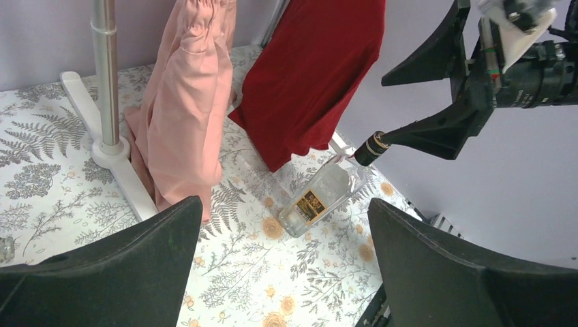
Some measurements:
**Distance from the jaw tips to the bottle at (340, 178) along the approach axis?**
Still 20.2cm.

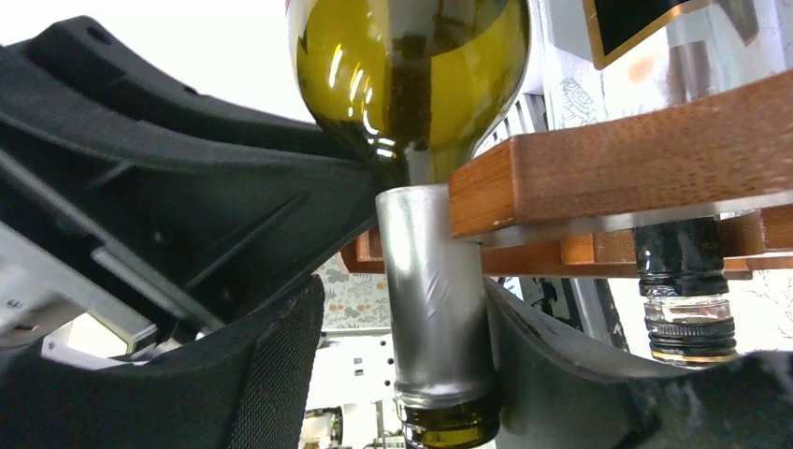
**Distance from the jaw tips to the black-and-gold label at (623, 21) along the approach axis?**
Still 6.7cm.

